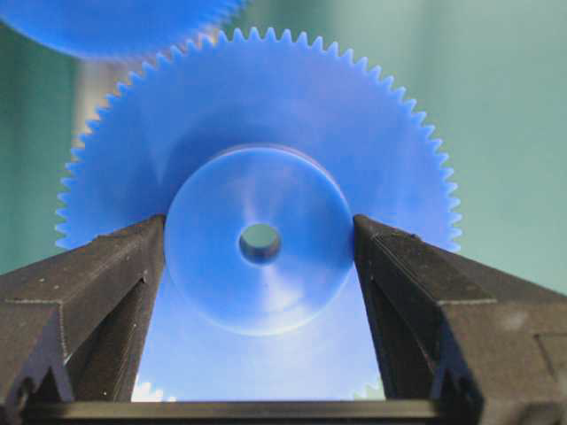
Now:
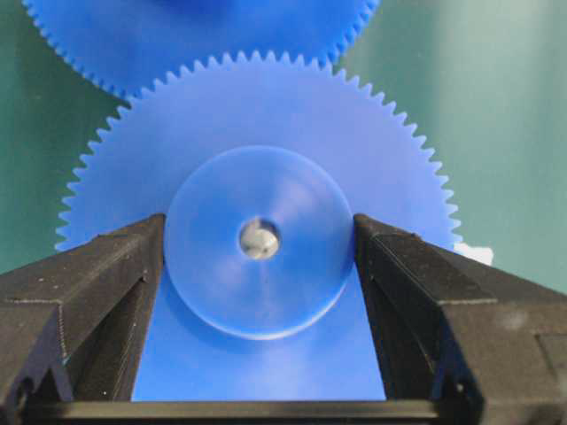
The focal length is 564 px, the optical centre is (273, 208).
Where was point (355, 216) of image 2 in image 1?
moved
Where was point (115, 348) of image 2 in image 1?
on the gripper
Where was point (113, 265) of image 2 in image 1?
on the gripper
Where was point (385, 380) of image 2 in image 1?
on the gripper
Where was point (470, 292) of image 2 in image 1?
on the gripper
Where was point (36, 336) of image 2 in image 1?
on the gripper
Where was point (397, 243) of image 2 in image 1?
on the gripper
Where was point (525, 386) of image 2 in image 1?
on the gripper
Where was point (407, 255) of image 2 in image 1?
on the gripper
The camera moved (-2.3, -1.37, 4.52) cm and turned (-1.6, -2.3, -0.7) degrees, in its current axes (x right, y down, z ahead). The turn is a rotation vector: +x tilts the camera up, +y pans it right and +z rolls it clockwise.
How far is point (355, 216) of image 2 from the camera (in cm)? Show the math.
In image 1: it moved, so can't triangulate
Depth: about 16.4 cm
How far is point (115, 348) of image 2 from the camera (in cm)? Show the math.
In image 1: it moves with the camera, so can't triangulate
Depth: about 13.0 cm
